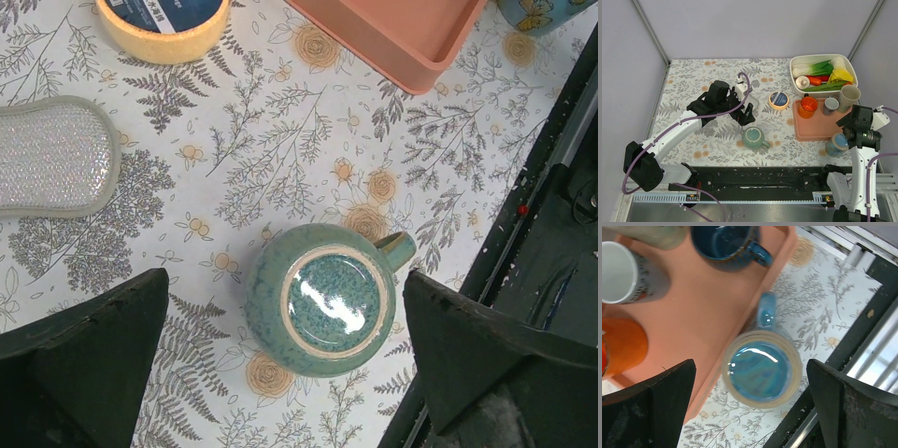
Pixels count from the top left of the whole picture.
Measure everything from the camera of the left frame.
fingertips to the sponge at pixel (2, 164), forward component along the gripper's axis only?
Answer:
13.7 cm.
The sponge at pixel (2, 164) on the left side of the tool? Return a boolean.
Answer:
True
